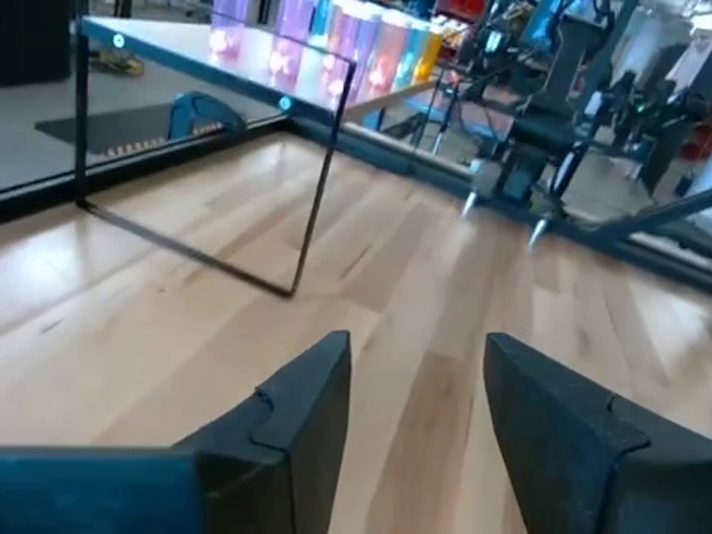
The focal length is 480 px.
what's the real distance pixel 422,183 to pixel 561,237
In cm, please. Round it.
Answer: They're about 22 cm apart.
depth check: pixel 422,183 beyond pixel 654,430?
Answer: Yes.
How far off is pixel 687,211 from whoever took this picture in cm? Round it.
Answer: Depth: 62 cm.
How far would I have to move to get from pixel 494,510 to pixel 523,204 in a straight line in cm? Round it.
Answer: About 52 cm.
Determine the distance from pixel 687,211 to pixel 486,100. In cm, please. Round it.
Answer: It's about 125 cm.
